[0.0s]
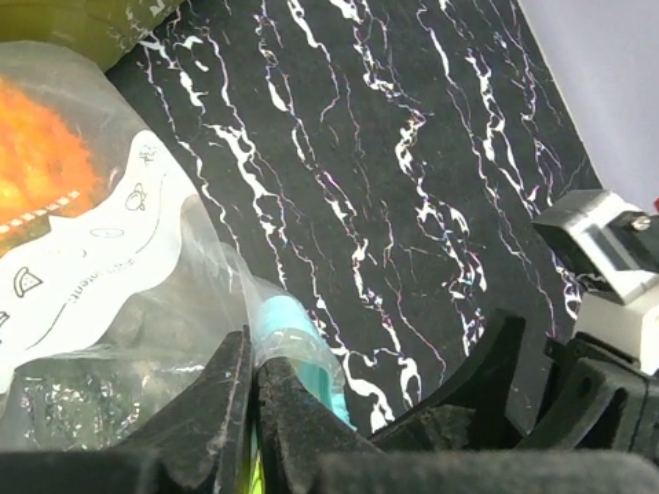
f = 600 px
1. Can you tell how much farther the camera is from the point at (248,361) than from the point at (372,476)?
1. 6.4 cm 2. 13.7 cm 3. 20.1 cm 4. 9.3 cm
4.
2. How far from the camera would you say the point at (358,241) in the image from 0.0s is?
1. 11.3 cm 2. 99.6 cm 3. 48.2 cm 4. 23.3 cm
3.
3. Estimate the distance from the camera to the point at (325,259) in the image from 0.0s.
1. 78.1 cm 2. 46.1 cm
2.
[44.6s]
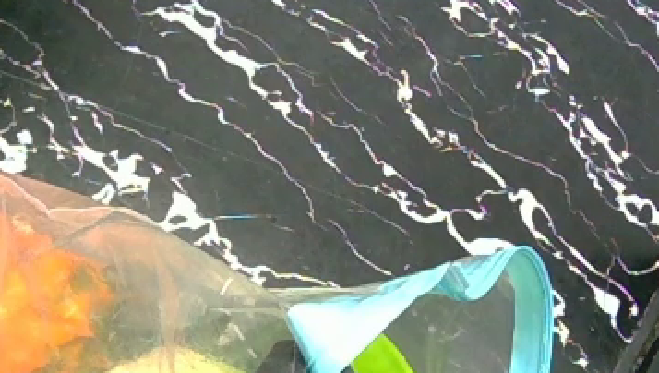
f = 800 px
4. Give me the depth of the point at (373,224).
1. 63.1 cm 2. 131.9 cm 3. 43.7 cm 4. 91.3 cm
3.
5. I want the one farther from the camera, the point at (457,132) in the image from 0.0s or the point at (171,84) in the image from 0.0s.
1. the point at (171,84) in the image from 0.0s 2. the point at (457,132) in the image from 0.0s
2.
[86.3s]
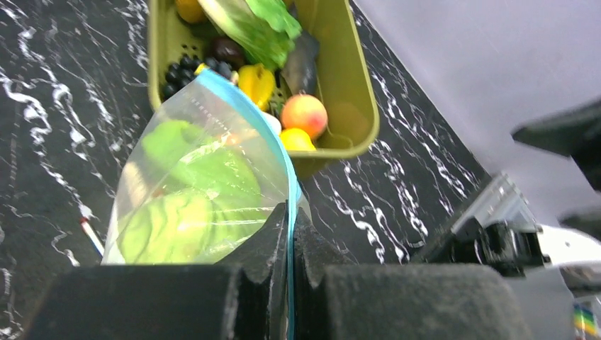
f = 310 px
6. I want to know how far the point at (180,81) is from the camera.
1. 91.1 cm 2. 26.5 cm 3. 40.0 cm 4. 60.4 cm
3.
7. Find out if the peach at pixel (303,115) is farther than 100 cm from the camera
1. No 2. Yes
1.
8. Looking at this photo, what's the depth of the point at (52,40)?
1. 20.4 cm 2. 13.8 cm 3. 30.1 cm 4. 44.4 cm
4.
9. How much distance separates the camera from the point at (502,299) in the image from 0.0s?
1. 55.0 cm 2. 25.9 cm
1.
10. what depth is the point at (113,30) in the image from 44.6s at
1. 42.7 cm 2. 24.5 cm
1.
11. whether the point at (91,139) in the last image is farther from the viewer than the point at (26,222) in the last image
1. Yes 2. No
1.
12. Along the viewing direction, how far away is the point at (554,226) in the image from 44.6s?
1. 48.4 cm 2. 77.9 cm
1.
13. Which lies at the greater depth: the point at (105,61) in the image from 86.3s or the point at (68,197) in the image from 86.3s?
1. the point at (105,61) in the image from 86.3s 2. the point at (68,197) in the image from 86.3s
1.
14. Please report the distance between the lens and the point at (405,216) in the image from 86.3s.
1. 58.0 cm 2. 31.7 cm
1.
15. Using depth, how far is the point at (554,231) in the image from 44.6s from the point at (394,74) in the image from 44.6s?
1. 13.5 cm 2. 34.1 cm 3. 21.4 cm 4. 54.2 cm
1.
